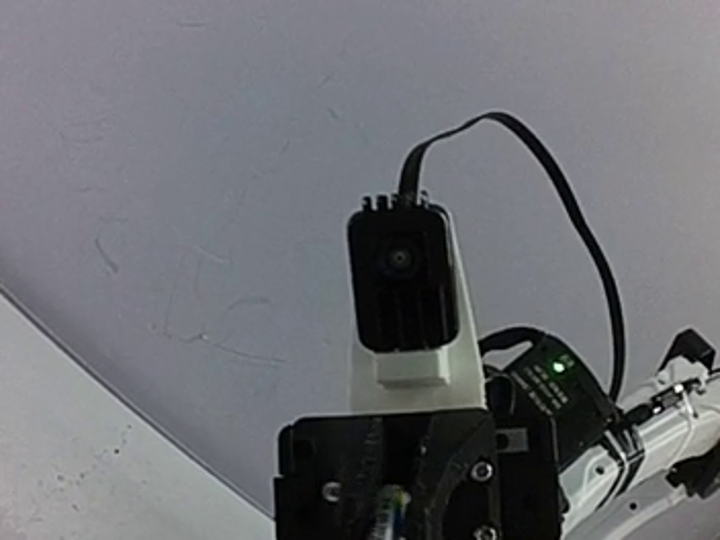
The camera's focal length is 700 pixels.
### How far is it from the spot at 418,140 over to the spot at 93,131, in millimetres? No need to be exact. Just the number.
360

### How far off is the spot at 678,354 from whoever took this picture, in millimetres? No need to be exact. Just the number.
479

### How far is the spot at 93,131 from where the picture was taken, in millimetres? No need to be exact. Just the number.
725

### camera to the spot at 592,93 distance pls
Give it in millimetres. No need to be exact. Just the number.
612

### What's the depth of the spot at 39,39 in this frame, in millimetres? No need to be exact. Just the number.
719

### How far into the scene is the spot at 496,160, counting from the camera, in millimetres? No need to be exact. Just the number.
646

